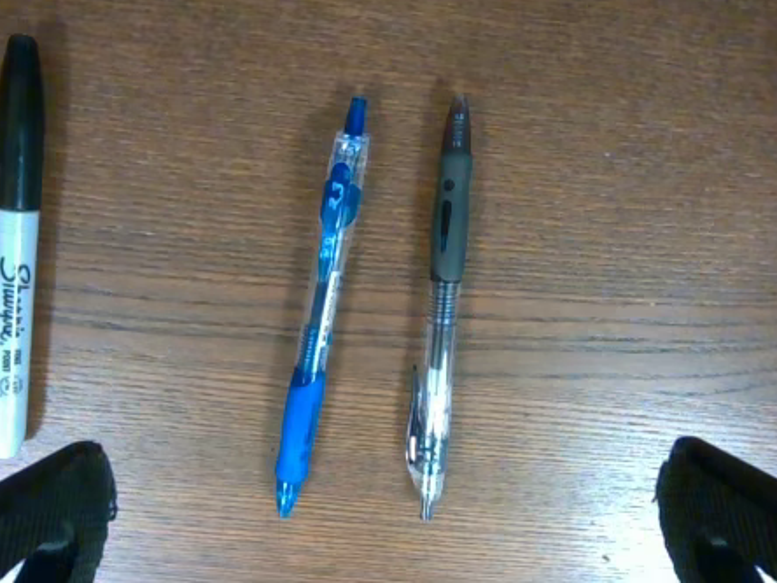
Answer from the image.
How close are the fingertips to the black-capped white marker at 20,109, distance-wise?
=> 151 mm away.
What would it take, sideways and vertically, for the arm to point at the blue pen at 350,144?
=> Shift 12 mm left and 31 mm up.
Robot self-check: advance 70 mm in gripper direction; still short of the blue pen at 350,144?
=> Yes.
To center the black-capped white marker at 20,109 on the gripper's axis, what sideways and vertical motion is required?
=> The gripper should go 108 mm left and 42 mm up.
